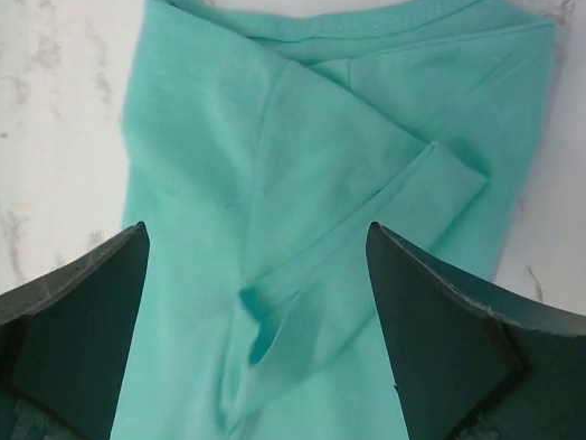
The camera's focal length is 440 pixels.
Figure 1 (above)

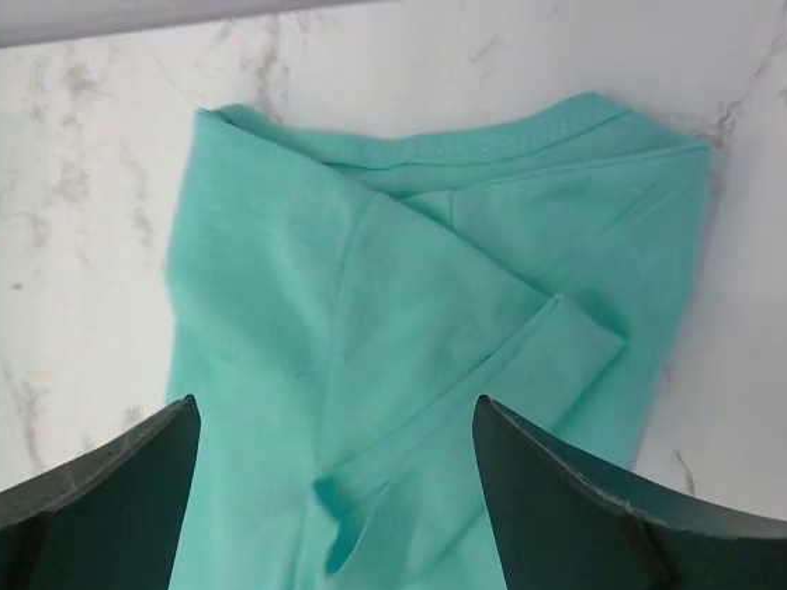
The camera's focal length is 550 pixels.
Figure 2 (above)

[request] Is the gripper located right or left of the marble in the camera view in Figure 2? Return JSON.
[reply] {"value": "right"}
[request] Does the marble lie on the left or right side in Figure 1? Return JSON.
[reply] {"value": "left"}
